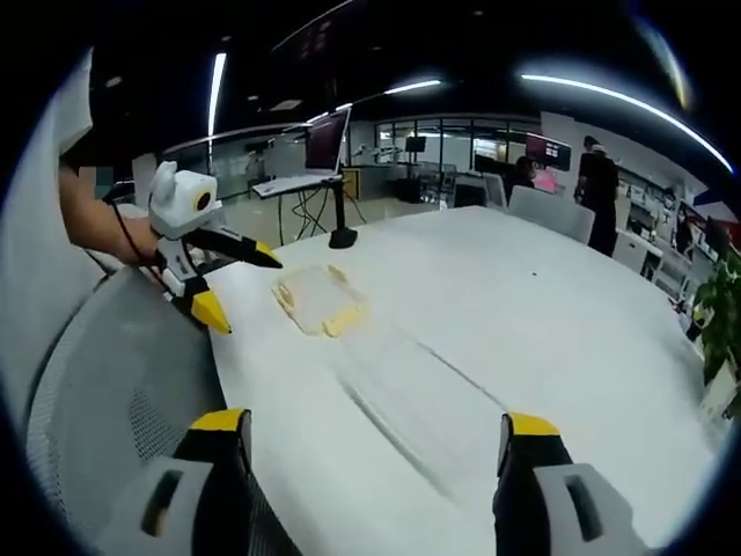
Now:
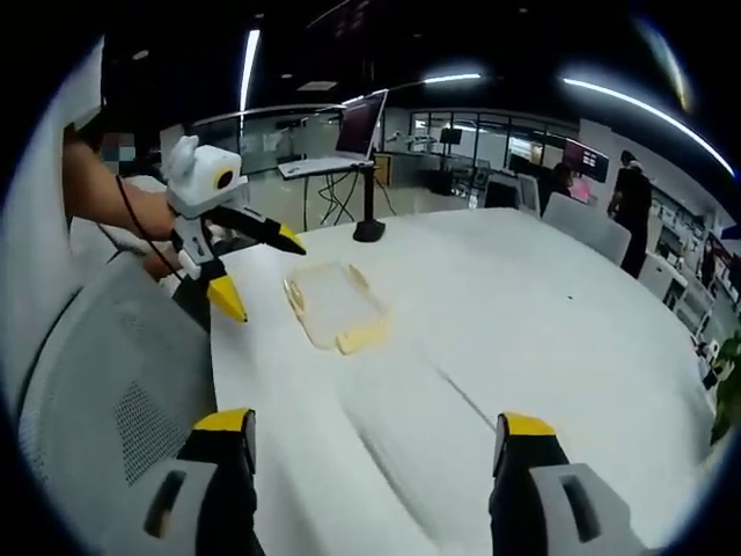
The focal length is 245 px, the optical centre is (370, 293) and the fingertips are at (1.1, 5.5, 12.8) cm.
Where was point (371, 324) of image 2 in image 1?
[354, 311]
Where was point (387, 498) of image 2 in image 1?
[390, 454]
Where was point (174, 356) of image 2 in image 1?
[172, 361]
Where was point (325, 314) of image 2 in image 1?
[311, 307]
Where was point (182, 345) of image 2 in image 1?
[180, 350]
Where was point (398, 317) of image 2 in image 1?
[377, 304]
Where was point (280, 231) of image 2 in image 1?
[257, 247]
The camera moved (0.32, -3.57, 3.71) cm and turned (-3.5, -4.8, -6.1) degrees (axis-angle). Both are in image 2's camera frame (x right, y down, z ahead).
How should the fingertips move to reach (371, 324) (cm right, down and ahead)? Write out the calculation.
Same point in image 1: (354, 311)
Lens distortion: small
With the camera's turn undone = (354, 311) rotated by (3.5, 4.8, 6.1) degrees = (374, 295)
Shift in y = 295 - 324 = -29 px
Pixels from centre = 295 - 293 = 2 px
Depth = (focal length * move down - pixels from centre * move ahead) / shift = (245 * (-3.57) - 2 * 3.71) / (-29) = (-874.65 - 7.42) / (-29) = -882.07 / (-29) = 30.4 cm
Right of the camera = (x - centre x) * depth / focal length = (371 - 370) * 30.4 / 245 = 0.1 cm
Down from the camera = (y - centre y) * depth / focal length = (324 - 293) * 30.4 / 245 = 3.8 cm
From the fingertips = (right, down, depth) - fingertips = (0.1, 3.8, 30.4) - (1.1, 5.5, 12.8) = (-1.0, -1.7, 17.6) cm
If I closed now, would that point be between the fingertips? no
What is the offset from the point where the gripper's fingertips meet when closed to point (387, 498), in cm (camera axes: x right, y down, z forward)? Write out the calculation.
Same point in image 1: (390, 454)
Lens distortion: too large to triangulate
Depth ≈ 14.3 cm
Right of the camera ≈ 1.3 cm
Down from the camera ≈ 16.3 cm
From the fingertips = (right, down, depth) - fingertips = (1.3, 16.3, 14.3) - (1.1, 5.5, 12.8) = (0.2, 10.8, 1.5) cm
If I closed now, would that point be between the fingertips? no
